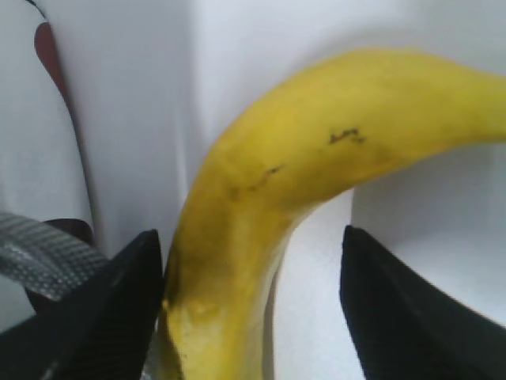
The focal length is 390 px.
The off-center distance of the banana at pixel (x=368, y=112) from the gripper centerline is 0.029 metres to the right.
